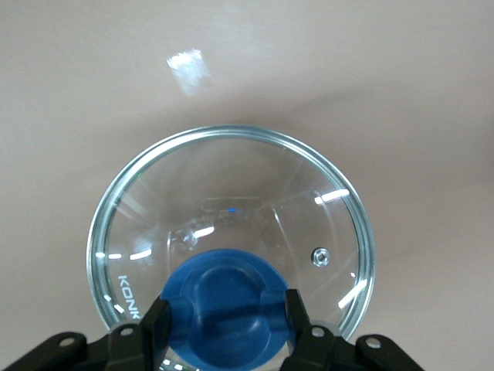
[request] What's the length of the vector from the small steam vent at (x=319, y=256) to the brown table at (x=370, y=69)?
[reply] Roughly 162 millimeters.
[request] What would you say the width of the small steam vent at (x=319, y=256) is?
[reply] Close to 17 millimeters.
